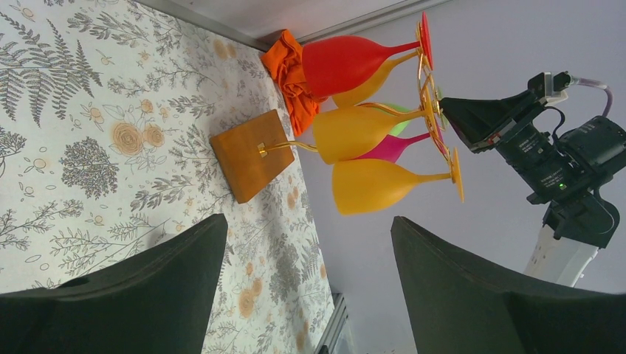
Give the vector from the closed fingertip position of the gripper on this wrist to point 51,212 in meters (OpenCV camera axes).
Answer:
(-0.235, 0.010, 0.133)

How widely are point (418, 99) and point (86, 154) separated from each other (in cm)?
70.5

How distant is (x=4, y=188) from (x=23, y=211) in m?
0.022

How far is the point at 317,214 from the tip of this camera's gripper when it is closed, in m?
0.787

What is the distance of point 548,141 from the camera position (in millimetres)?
444

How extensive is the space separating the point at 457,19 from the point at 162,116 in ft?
2.275

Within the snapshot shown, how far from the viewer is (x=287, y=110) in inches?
32.68

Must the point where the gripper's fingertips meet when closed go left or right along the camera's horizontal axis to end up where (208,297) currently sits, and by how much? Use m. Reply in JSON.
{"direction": "left", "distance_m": 0.039}

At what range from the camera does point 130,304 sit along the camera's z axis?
0.071 metres

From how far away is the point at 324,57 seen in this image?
47.1 cm

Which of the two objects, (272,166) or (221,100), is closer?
(221,100)

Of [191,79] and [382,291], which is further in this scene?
[382,291]

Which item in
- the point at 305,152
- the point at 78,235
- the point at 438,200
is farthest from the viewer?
the point at 305,152

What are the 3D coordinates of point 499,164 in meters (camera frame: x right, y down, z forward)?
(0.449, -0.040, 0.767)

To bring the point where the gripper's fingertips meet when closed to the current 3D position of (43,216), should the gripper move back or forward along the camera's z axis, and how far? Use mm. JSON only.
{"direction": "forward", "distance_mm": 127}

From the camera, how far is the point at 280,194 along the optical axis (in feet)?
2.345

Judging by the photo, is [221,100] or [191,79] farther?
[221,100]

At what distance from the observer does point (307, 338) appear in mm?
709

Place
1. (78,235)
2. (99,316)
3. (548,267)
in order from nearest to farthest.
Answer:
1. (99,316)
2. (78,235)
3. (548,267)

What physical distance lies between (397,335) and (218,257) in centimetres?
96.9

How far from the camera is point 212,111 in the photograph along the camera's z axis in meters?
0.531

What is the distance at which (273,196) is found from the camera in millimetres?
678

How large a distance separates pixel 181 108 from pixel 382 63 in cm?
30.4

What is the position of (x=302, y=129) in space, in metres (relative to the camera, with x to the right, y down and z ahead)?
(-0.035, -0.141, 0.880)

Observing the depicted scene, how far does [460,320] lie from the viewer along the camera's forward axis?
0.265ft

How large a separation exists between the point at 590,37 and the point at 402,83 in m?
0.396

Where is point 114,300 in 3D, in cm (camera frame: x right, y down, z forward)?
(-4.2, 2.5, 6.5)
